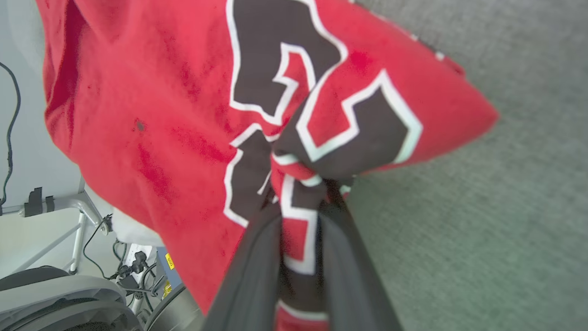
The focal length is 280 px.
[request] The cloth at (163, 93) further away than point (469, 256)? (Y/N)
[reply] Y.
[request] Tell me the distance between the camera and point (497, 89). I need it in millimeters.
[reply] About 83 mm.
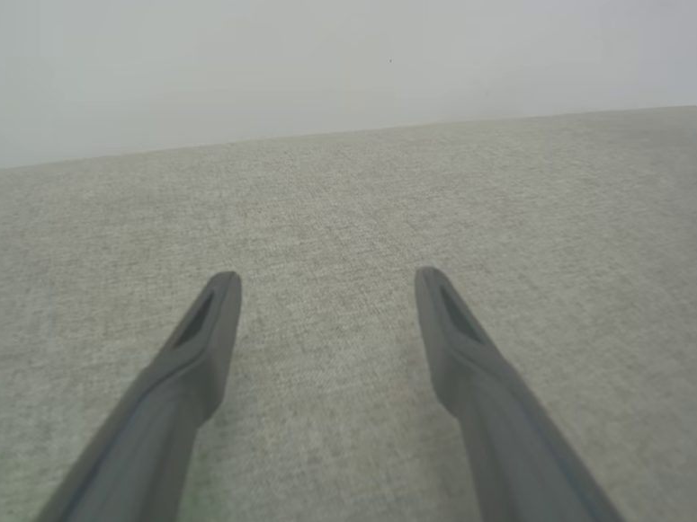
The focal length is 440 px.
[request] The pale wall at (315, 30) further away than point (15, 235)? (Y/N)
[reply] Y.
[request] Tell me the distance between the camera and point (682, 368). I need it in millimeters.
[reply] About 129 mm.
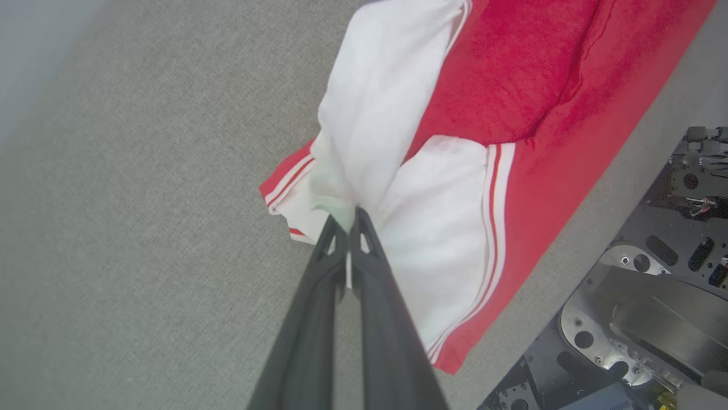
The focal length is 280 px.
[request] Tell me the distance between the camera and point (265, 333). I need it in millimeters.
[reply] About 214 mm.
